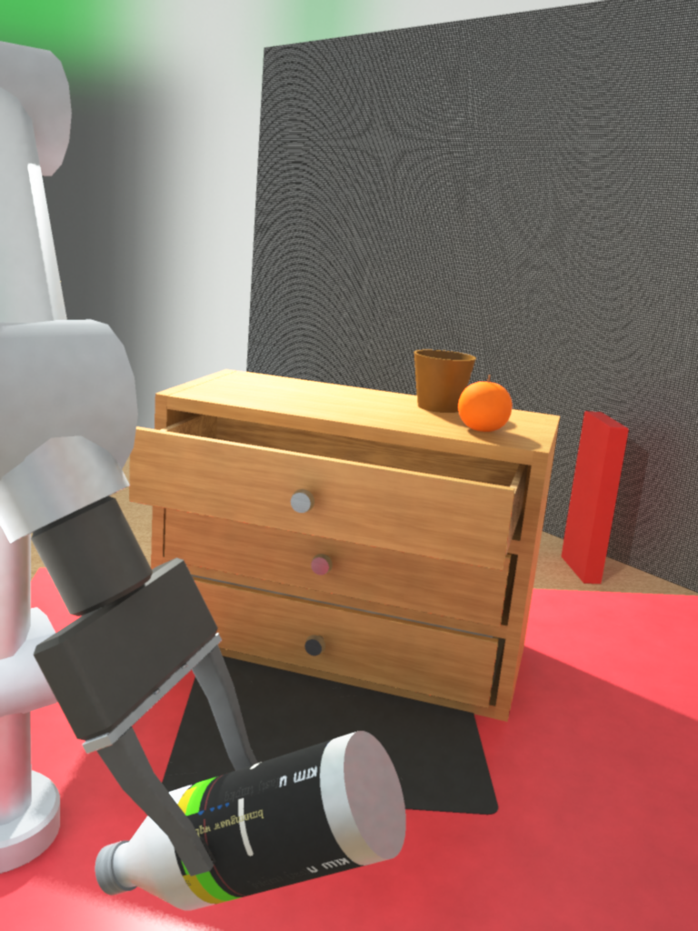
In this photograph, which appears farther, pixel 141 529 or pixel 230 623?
pixel 141 529

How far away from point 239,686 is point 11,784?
0.384m

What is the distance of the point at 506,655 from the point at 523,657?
0.694 ft

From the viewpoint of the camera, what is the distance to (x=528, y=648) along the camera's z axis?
135.5cm

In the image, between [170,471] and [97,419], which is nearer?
[97,419]

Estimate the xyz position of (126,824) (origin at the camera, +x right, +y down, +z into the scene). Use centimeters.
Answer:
(-22.7, 36.7, 90.1)

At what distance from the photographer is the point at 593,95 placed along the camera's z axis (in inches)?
159.13

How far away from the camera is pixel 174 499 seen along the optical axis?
3.542 feet

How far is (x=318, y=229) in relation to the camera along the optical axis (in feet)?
18.583

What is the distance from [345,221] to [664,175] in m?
2.157

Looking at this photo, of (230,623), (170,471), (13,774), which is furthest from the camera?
(230,623)

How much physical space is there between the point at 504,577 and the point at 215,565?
391mm

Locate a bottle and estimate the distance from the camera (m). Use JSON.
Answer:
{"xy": [271, 826], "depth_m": 0.481}

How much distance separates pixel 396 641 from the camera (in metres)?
1.153

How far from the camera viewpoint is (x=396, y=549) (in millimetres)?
1013

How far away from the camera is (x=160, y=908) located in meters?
0.798

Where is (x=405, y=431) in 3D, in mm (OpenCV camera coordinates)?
(71, -42, 1095)

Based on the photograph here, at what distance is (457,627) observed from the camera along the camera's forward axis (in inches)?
44.78
